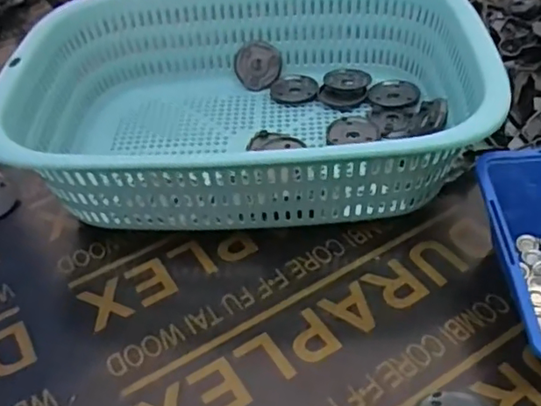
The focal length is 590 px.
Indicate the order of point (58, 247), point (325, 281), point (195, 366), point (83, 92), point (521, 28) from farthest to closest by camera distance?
1. point (521, 28)
2. point (83, 92)
3. point (58, 247)
4. point (325, 281)
5. point (195, 366)

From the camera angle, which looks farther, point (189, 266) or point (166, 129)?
point (166, 129)

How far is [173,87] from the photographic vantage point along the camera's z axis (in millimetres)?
548

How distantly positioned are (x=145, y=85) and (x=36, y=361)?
0.879 ft

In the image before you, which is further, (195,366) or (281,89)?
(281,89)

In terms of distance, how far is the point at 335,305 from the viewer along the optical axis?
0.374 metres

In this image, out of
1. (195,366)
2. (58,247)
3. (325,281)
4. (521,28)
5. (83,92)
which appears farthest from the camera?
(521,28)

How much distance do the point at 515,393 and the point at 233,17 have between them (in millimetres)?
388

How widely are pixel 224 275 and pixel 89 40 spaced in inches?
9.22

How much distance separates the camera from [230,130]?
0.510 metres

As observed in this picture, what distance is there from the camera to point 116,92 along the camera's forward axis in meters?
0.522

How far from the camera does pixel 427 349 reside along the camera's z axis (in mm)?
346

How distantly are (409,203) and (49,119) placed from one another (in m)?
0.276

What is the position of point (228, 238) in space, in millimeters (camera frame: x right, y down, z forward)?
(-30, 25, 423)

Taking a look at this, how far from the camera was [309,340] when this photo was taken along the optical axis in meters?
0.357

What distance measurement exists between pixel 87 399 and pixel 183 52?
1.056 ft

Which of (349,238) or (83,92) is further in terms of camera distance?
(83,92)

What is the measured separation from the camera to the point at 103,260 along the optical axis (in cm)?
42.1

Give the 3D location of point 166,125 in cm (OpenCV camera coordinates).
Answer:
(-9.1, -6.8, 52.6)

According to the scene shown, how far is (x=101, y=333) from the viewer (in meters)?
0.373

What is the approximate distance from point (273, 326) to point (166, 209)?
0.104 meters

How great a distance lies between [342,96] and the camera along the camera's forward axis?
52.2cm

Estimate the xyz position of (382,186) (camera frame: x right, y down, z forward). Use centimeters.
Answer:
(7.2, -1.1, 38.1)
